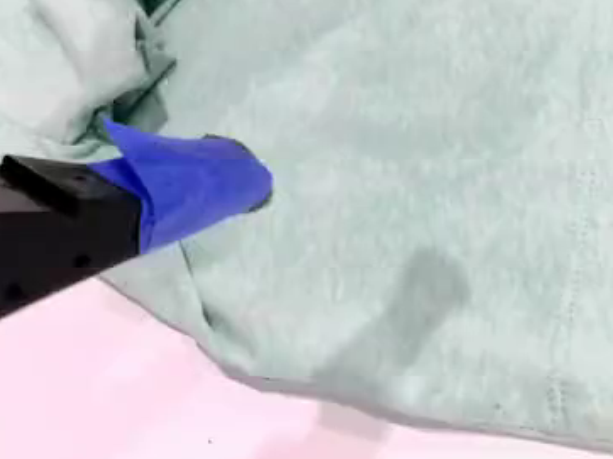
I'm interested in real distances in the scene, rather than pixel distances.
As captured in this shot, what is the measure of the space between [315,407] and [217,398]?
0.026 metres

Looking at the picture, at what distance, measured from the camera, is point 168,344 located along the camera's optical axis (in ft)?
0.603

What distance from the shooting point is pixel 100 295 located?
0.200m

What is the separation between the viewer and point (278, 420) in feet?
0.537

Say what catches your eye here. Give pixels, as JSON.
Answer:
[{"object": "tshirt", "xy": [459, 146]}]

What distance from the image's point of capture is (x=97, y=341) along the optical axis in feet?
0.637

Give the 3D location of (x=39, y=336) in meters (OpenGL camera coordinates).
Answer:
(-0.072, -0.031, -0.203)

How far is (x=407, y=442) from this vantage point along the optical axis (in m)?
0.149

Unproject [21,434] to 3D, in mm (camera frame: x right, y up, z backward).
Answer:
(-72, -57, -193)

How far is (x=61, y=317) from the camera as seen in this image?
7.97 inches

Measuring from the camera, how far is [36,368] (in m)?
0.199

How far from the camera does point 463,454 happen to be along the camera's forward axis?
14.4 centimetres
